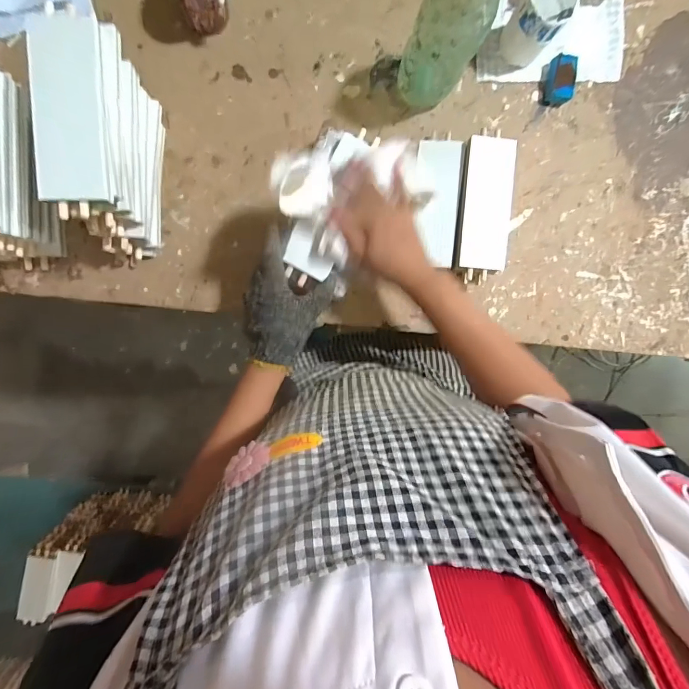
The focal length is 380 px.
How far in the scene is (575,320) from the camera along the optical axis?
0.592 metres

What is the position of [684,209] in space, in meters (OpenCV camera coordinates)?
(0.548, -0.218, 0.608)

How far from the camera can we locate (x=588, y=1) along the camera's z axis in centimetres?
57.6

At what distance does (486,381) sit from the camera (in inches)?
16.67

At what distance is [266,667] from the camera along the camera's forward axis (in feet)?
0.541

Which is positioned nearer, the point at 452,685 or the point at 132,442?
the point at 452,685

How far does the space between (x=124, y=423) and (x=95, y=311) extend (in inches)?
16.48

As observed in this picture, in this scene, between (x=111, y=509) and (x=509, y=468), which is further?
(x=111, y=509)

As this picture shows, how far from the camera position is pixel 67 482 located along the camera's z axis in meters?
1.360

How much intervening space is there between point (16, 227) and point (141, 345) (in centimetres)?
95.3

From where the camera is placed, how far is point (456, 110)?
0.561 metres

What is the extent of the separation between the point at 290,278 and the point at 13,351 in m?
1.281

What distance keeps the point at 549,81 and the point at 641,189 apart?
0.226 meters

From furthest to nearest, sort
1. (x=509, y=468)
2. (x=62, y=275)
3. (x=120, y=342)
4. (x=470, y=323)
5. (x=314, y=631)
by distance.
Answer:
(x=120, y=342) → (x=62, y=275) → (x=470, y=323) → (x=509, y=468) → (x=314, y=631)

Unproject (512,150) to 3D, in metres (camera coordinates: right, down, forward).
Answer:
(0.230, -0.266, 0.518)

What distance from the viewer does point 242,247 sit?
53.9 centimetres

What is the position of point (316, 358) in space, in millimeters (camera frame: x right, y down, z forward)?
(-46, 23, 630)

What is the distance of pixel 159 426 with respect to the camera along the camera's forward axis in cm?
142.0

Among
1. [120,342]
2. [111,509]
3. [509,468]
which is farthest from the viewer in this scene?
[120,342]

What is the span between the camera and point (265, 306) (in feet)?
1.407

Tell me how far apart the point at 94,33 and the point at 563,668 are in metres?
0.588

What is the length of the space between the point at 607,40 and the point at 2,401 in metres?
1.792
